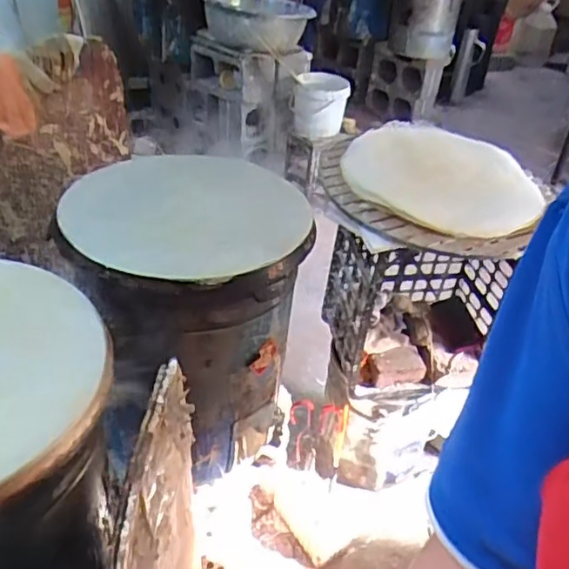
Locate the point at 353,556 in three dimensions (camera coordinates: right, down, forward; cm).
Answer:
(16.7, 65.5, 146.3)

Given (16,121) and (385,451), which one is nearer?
(16,121)

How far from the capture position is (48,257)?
4.155ft

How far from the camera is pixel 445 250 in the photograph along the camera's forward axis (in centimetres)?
106.0

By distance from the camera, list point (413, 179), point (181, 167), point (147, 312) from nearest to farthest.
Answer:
point (147, 312), point (181, 167), point (413, 179)

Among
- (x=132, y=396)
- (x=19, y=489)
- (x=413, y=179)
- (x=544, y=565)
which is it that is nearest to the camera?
(x=544, y=565)

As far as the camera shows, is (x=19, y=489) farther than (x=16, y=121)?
No

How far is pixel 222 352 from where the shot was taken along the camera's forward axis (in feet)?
3.106

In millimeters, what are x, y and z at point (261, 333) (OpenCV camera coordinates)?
(-37, 78, 969)

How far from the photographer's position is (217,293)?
84.7cm

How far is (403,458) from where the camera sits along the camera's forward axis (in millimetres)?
1622

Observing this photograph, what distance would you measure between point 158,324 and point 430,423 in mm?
887

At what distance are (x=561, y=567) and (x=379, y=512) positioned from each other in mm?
1390

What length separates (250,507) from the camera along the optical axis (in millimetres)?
1539

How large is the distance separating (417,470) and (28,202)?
1202 mm

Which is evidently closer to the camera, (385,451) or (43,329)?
(43,329)

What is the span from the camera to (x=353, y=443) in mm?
1527

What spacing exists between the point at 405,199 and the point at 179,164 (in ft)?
1.404

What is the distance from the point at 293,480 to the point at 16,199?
941mm

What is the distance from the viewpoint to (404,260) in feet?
4.930

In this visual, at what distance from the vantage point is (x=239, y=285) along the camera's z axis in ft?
2.765

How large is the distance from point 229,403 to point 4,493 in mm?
492

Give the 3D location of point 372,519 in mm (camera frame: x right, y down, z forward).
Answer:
(224, 597, 1541)
